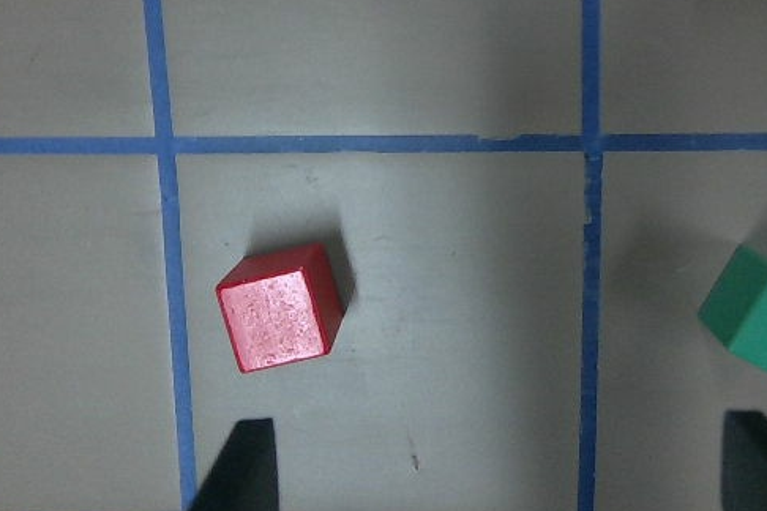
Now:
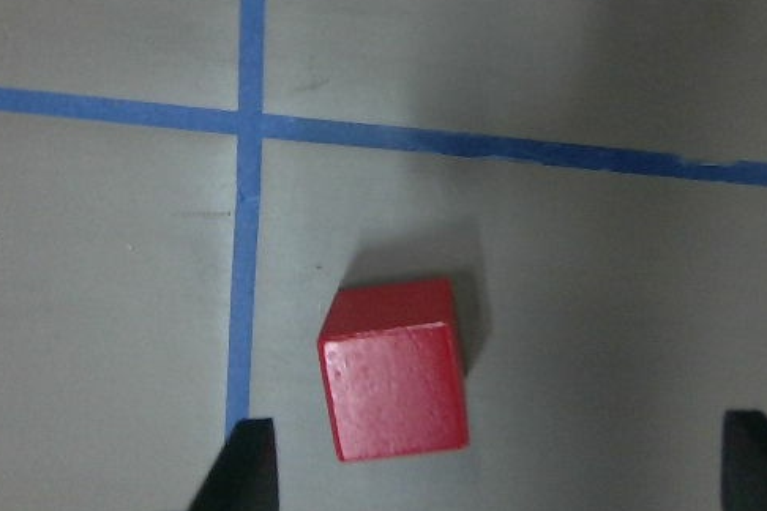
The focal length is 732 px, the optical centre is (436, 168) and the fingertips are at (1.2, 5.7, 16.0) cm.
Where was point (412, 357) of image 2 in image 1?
[283, 293]
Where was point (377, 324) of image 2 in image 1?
[261, 274]
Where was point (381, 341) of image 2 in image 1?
[260, 284]
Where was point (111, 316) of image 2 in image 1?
[81, 294]
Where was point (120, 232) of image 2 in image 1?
[82, 233]
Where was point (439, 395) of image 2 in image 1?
[306, 318]
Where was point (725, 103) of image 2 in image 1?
[504, 94]
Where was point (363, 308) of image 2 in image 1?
[255, 267]
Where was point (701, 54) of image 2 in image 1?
[481, 62]
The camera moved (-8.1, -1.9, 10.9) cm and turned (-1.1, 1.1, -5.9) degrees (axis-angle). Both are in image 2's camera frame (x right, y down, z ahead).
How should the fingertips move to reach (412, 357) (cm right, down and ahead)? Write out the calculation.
Match in image 1: (283, 293)
Lens distortion: small
With the camera's turn undone = (283, 293) rotated by (1.1, -1.1, 5.9) degrees = (257, 262)
Disparity in x = 257 - 412 = -155 px
Pixels from centre = 257 - 436 = -179 px
Depth = (focal length * move right - pixels from centre * move ahead) / disparity = (732 * (-8.1) - (-179) * 10.9) / (-155) = (-5929.2 - (-1951.1)) / (-155) = -3978.1 / (-155) = 25.7 cm
Right of the camera = (x - centre x) * depth / focal length = (412 - 436) * 25.7 / 732 = -0.8 cm
Down from the camera = (y - centre y) * depth / focal length = (357 - 168) * 25.7 / 732 = 6.6 cm
Offset = (right, down, depth) - fingertips = (-0.8, 6.6, 25.7) - (1.2, 5.7, 16.0) = (-2.0, 0.9, 9.7) cm
If I closed now, would that point be between the fingertips? no
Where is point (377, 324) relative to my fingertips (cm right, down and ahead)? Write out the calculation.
Match in image 1: (261, 274)
Lens distortion: small
With the camera's turn undone = (261, 274) rotated by (1.1, -1.1, 5.9) degrees = (237, 241)
Disparity in x = 237 - 377 = -140 px
Pixels from centre = 237 - 436 = -199 px
Depth = (focal length * move right - pixels from centre * move ahead) / disparity = (732 * (-8.1) - (-199) * 10.9) / (-140) = (-5929.2 - (-2169.1)) / (-140) = -3760.1 / (-140) = 26.9 cm
Right of the camera = (x - centre x) * depth / focal length = (377 - 436) * 26.9 / 732 = -2.2 cm
Down from the camera = (y - centre y) * depth / focal length = (324 - 168) * 26.9 / 732 = 5.7 cm
Offset = (right, down, depth) - fingertips = (-2.2, 5.7, 26.9) - (1.2, 5.7, 16.0) = (-3.4, 0.0, 10.9) cm
If I closed now, would that point be between the fingertips? no
